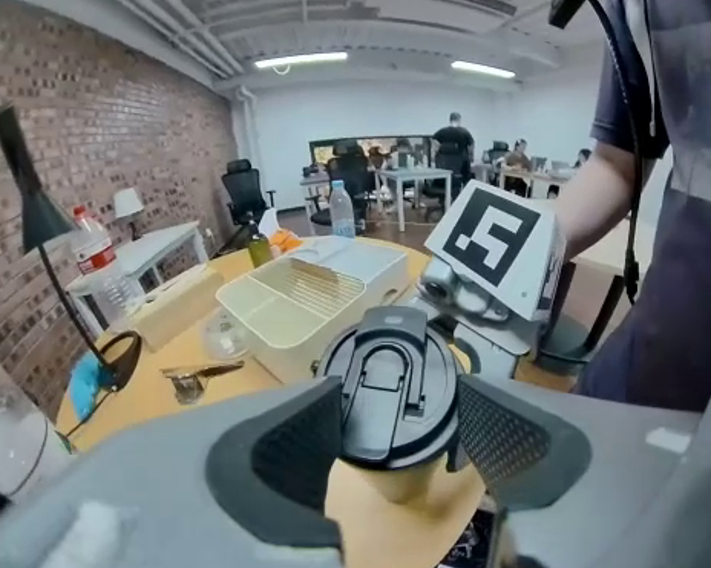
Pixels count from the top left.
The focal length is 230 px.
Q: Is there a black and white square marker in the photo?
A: Yes, there is.
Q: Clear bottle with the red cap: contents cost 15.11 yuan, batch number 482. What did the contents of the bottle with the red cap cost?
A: The contents of the bottle with the red cap cost 15.11 yuan.
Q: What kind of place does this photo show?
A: It shows an indoor office or workspace with desks and chairs.
Q: Please estimate how far the black flip-top lid at (389,394) lies from point (273,294). Answer in cm.
A: 26.2
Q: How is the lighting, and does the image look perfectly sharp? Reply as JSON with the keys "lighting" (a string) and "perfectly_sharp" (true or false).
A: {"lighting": "bright indoor lighting", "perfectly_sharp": false}
